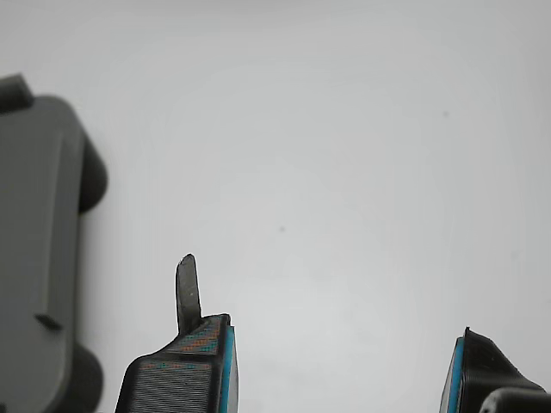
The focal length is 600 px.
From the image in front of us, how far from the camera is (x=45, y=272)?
23.3 centimetres

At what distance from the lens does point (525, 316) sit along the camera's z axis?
11.03 inches

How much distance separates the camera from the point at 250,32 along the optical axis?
1.224 feet

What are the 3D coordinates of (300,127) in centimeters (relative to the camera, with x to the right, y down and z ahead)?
(0.8, -5.3, 33.8)

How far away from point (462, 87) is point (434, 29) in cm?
5.2

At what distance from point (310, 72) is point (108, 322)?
0.190 m

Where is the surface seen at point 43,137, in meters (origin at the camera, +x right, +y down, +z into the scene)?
(-0.126, -0.043, 0.283)

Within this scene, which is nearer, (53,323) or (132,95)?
(53,323)

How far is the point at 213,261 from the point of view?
305 mm

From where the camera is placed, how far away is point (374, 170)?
1.058ft

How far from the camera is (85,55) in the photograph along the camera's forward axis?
1.233ft

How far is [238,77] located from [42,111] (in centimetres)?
12.5

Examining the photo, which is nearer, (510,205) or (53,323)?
(53,323)

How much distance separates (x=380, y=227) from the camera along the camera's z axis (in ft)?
1.009

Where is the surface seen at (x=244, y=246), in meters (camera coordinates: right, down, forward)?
(-0.021, 0.014, 0.307)

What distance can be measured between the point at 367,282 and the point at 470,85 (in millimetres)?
146

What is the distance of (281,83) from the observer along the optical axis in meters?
0.353

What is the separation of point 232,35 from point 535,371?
0.277m

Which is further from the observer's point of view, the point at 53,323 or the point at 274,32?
the point at 274,32

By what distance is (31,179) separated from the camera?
272 millimetres

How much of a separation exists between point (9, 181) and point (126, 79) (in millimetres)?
121
